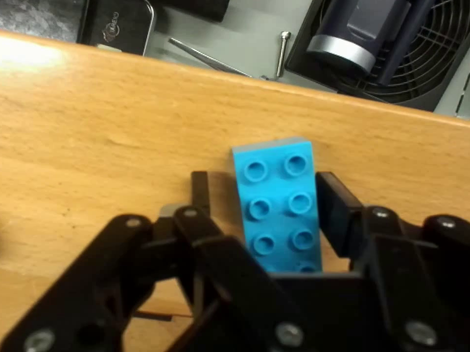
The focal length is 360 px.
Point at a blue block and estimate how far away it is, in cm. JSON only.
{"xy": [281, 209], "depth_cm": 15.7}
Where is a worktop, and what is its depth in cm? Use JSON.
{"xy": [80, 122], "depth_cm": 17.5}
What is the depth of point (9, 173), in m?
0.18
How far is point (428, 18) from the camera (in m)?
0.31
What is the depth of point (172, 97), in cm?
17.0
